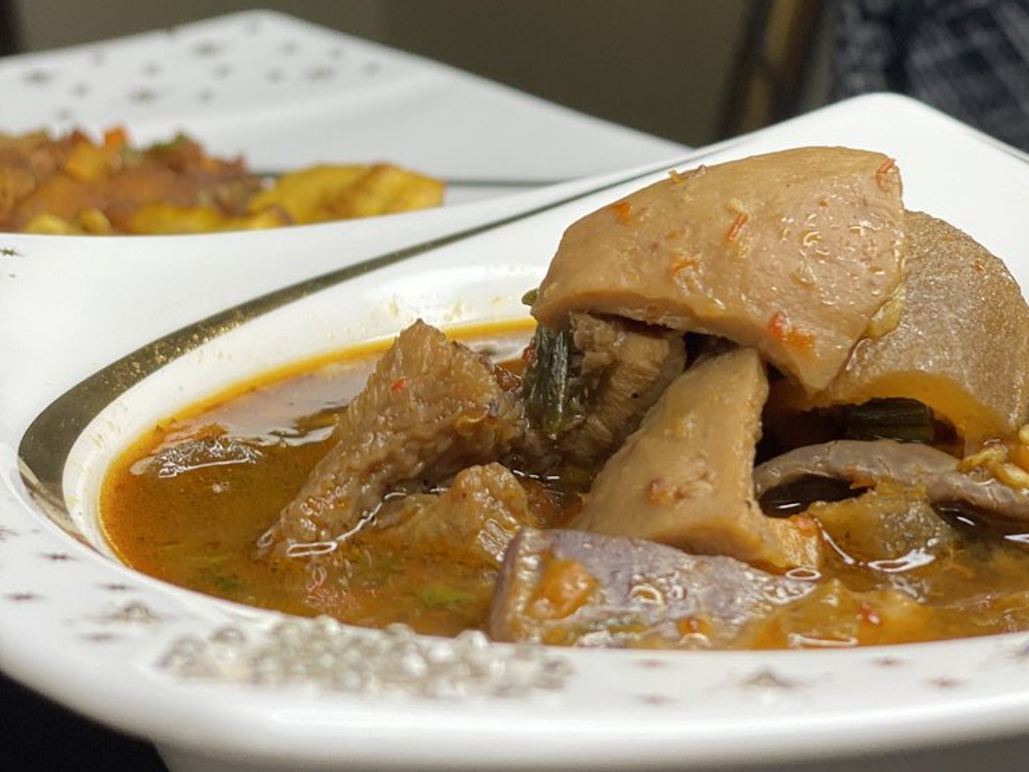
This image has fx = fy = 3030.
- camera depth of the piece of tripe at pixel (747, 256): 16.3 inches
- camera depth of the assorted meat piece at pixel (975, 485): 16.8 inches
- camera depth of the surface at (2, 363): 17.7 inches
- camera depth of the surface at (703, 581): 15.4 inches
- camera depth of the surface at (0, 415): 17.2 inches
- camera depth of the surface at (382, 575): 16.6 inches
